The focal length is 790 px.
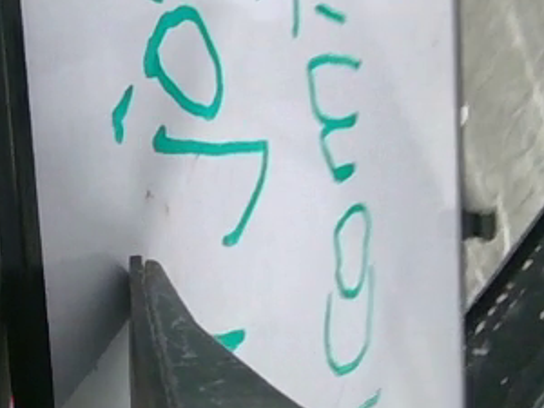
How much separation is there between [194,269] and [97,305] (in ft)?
0.118

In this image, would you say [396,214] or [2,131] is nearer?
[2,131]

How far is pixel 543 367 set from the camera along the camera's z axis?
1.489 ft

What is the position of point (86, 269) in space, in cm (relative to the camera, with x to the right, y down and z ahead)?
(-3.6, 1.3, 14.8)

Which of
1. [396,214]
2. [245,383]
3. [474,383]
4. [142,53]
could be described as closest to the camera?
[245,383]

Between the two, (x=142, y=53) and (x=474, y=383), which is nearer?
(x=142, y=53)

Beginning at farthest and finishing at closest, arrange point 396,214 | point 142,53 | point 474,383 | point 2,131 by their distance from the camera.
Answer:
1. point 474,383
2. point 396,214
3. point 142,53
4. point 2,131

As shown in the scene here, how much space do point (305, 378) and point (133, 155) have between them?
10.4 cm

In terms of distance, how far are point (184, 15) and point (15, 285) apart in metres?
0.076

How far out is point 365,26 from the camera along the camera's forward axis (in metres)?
0.266

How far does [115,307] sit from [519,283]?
0.327 metres

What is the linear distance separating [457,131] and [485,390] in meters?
0.151

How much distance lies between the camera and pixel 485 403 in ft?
1.441

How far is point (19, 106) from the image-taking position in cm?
13.1

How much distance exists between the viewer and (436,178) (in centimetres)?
33.7

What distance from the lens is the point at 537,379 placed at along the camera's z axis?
0.453 m

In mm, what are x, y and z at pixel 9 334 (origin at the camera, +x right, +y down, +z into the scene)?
(-44, 22, 127)

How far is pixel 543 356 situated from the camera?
1.487 feet

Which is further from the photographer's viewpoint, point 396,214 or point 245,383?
point 396,214

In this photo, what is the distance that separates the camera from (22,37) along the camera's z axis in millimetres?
131

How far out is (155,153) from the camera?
16.7cm

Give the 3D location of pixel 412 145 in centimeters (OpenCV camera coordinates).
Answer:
(5.0, -2.2, 31.0)

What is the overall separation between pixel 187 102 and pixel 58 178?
0.150ft
